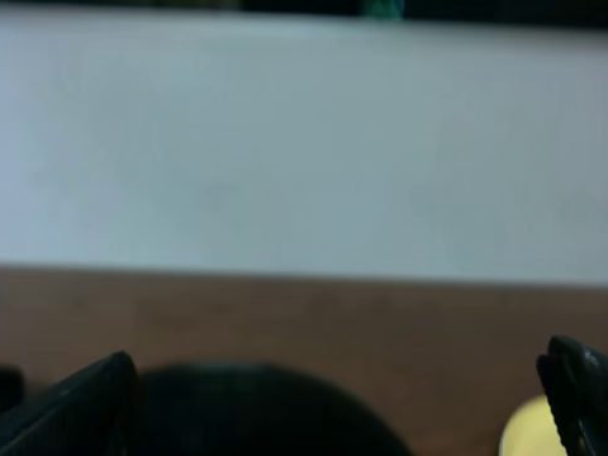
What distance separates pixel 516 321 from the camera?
563mm

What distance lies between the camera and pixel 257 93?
568mm

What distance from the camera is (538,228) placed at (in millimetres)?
642

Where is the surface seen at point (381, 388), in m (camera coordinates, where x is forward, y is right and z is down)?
(0.430, 0.083, 0.169)

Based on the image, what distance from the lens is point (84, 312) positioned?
55.0 cm

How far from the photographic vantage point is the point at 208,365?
420 millimetres

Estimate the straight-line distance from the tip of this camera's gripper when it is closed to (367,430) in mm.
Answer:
303

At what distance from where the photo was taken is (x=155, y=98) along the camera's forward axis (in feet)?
1.877

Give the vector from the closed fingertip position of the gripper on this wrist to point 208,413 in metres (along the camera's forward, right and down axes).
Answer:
(0.292, -0.094, 0.138)

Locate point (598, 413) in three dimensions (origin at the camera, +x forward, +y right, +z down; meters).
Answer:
(0.074, 0.056, 0.035)

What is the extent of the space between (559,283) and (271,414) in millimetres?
556

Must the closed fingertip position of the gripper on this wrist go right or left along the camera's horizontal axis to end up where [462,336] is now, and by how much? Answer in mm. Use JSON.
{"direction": "right", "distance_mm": 203}

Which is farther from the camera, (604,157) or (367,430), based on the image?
(604,157)

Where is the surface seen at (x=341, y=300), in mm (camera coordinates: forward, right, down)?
(600, 56, 106)

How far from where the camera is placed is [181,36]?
1.788ft

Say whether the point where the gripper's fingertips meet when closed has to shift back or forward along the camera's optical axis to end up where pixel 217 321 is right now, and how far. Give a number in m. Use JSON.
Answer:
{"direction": "forward", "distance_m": 0.445}

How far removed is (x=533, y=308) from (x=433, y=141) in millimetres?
293

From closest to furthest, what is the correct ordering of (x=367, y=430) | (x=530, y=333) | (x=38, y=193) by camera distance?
1. (x=367, y=430)
2. (x=530, y=333)
3. (x=38, y=193)

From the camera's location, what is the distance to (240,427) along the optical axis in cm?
37.2

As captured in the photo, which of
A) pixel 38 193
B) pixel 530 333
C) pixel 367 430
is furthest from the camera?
pixel 38 193

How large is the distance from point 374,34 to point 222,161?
0.273 meters

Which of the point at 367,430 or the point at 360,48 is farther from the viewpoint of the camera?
the point at 360,48

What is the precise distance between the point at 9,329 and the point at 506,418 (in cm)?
56.5

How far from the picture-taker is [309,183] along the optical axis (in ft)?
2.014

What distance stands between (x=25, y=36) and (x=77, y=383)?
0.635 metres

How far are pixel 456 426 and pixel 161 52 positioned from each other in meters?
0.563

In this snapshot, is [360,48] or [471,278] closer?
[360,48]
